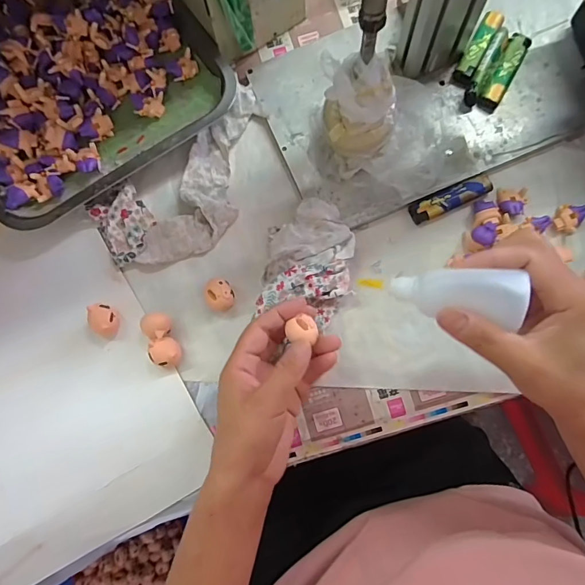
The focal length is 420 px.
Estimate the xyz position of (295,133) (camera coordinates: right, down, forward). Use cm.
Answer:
(0.3, -15.9, 42.5)

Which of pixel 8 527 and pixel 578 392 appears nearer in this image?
pixel 578 392

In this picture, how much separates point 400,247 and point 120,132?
29.9 centimetres

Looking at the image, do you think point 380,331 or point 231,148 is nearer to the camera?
point 380,331

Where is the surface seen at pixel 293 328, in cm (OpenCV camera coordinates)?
(0.1, 3.0, 34.6)

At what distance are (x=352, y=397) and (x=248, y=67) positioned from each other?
0.351 m

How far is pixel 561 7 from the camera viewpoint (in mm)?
428

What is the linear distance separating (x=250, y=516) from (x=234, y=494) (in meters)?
0.027

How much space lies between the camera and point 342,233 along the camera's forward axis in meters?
0.390

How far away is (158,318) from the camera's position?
1.265 ft

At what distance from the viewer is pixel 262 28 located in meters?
0.438

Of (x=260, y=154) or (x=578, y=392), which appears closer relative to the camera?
(x=578, y=392)

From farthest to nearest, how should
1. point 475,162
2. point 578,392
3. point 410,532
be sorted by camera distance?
point 475,162, point 410,532, point 578,392

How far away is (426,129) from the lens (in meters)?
0.412

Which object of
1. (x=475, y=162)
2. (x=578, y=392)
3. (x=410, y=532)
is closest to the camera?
(x=578, y=392)

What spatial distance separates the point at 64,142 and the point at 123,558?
2.519ft

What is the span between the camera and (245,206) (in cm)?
42.0

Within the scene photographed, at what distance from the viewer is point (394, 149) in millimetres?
403

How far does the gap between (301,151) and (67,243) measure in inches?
9.68

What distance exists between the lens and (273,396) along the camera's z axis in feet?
1.007

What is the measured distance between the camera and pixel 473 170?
407 millimetres

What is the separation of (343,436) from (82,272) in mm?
291

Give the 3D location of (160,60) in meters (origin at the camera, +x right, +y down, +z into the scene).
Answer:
(-0.132, -0.232, 0.425)
